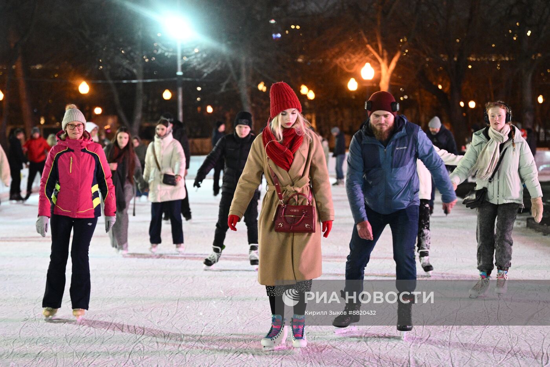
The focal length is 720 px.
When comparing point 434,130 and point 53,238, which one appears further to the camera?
point 434,130

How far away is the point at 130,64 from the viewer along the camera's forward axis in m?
37.3

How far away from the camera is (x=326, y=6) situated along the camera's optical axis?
2938 cm

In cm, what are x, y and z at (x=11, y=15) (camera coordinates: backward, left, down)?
(-2986, 1100, -700)

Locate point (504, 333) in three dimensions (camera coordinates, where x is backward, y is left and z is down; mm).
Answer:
(-5039, -1613, 1053)

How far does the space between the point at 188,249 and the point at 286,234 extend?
4868 millimetres

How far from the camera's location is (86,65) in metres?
37.3

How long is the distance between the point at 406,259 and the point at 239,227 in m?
6.70

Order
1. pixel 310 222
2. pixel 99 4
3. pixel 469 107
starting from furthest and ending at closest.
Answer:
pixel 469 107
pixel 99 4
pixel 310 222

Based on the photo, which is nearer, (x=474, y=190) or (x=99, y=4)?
(x=474, y=190)

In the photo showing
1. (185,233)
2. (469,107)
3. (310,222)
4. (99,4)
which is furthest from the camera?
(469,107)

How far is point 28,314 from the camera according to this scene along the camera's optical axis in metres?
5.73

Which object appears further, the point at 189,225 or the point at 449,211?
the point at 189,225

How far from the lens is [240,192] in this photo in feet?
15.9

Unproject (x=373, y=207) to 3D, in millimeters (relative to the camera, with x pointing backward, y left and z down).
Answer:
(-5137, -706, 172)

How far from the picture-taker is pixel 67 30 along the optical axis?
117ft

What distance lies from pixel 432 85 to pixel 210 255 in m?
26.8

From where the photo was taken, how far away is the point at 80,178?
5.59 metres

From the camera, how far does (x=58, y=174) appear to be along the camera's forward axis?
5.61 m

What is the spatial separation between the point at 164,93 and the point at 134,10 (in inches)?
319

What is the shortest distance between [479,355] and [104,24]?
113 ft

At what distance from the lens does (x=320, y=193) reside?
4.74 metres

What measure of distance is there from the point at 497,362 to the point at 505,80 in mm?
29645
